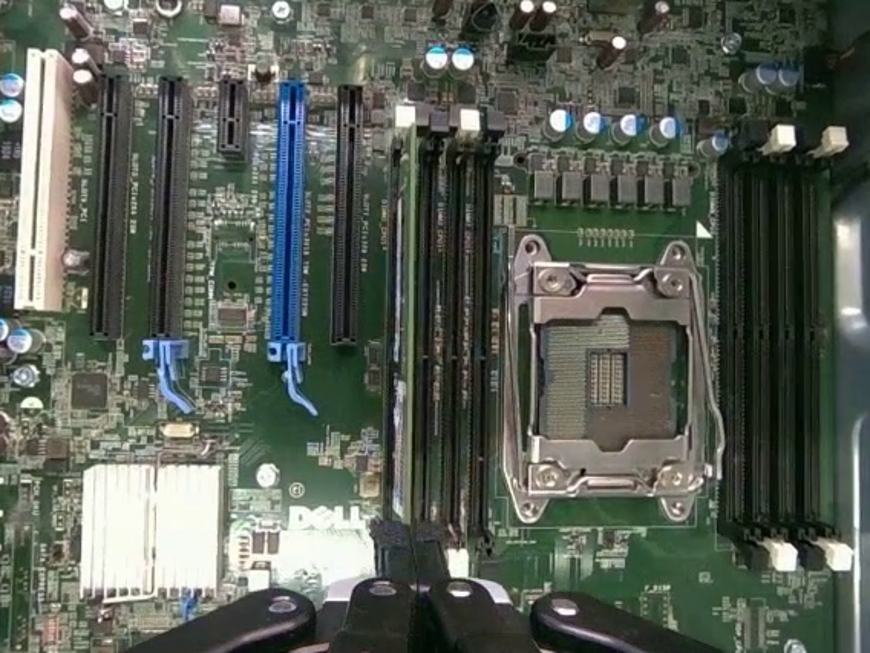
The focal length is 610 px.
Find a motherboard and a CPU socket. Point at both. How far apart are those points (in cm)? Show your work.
Motherboard: at (405, 249), depth ≈ 19.4 cm
CPU socket: at (605, 364), depth ≈ 22.0 cm
Gap in the image plane ≈ 8.4 cm
Depth gap = 22.0 - 19.4 = 2.6 cm
Distance = √(gap in the image plane² + depth gap²) = √(8.4² + 2.6²) = 8.8 cm
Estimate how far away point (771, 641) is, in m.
0.22
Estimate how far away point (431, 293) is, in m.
0.22
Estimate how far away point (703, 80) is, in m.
0.23
